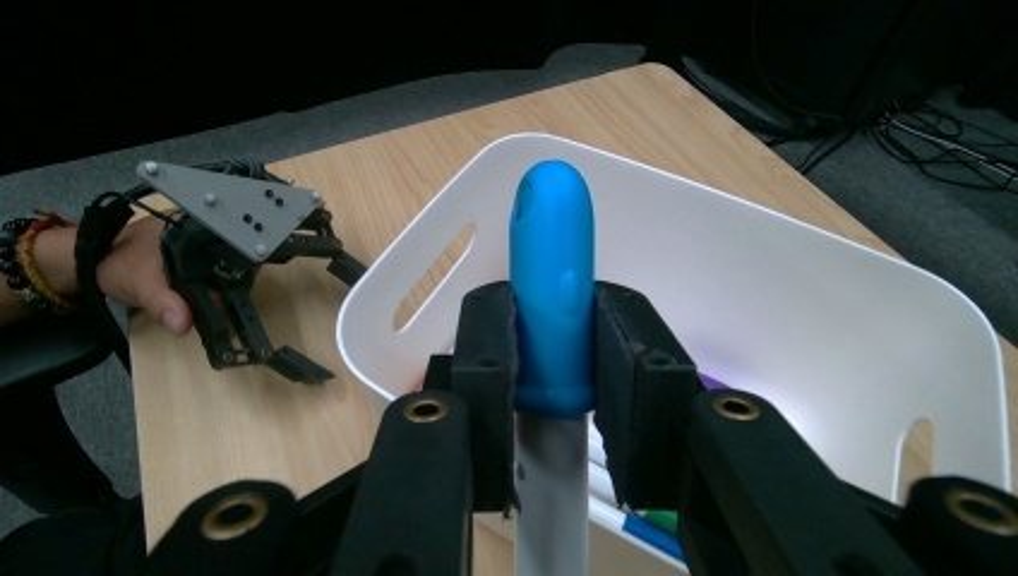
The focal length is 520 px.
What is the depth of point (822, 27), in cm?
138.0
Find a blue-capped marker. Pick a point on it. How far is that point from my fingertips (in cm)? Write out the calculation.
Where the fingertips would meet: pixel (549, 318), depth ≈ 11.2 cm
Blue-capped marker: pixel (553, 210), depth ≈ 9.4 cm
Forward = object depth − fingertip depth = 9.4 − 11.2 = -1.8 cm
Right of the fingertips ≈ -0.1 cm
Down from the fingertips ≈ -2.1 cm
Total distance = √(forward² + right² + down²) = √((-1.8)² + (-0.1)² + (-2.1)²) = 2.8 cm
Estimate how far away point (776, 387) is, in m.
0.346
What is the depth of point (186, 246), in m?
0.300
